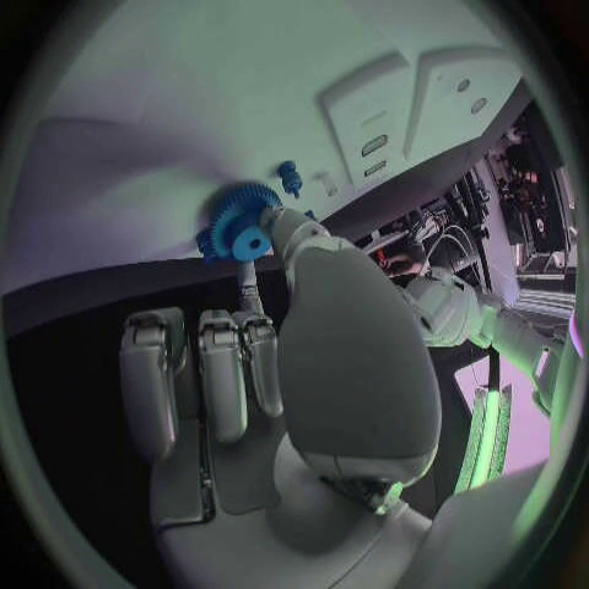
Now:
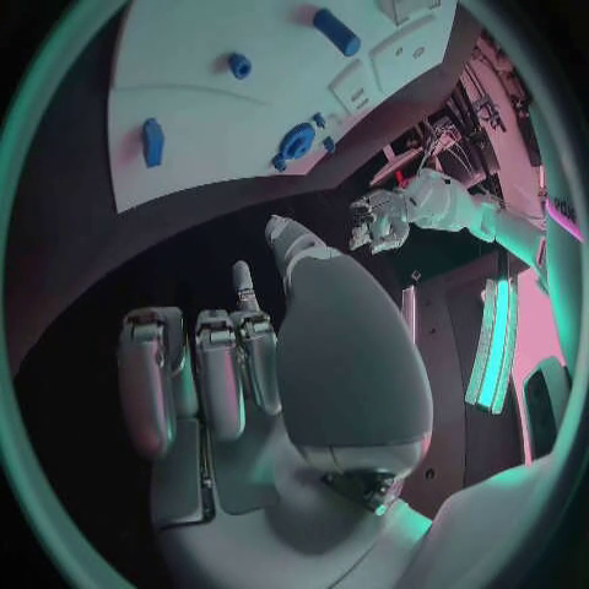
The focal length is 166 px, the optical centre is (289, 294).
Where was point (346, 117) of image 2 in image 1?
[345, 184]
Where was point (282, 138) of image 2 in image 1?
[210, 203]
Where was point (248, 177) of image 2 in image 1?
[160, 260]
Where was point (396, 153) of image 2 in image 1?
[382, 234]
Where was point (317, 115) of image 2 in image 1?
[286, 167]
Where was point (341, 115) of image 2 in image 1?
[337, 180]
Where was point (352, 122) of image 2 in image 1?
[350, 195]
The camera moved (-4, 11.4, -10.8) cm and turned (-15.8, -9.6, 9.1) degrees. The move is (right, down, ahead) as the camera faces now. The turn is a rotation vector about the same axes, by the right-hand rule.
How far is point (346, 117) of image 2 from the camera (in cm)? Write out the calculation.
Match in image 1: (345, 184)
Lens distortion: too large to triangulate
Estimated depth ≈ 22.9 cm
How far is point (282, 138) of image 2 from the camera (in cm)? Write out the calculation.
Match in image 1: (210, 203)
Lens distortion: too large to triangulate
Estimated depth ≈ 20.7 cm
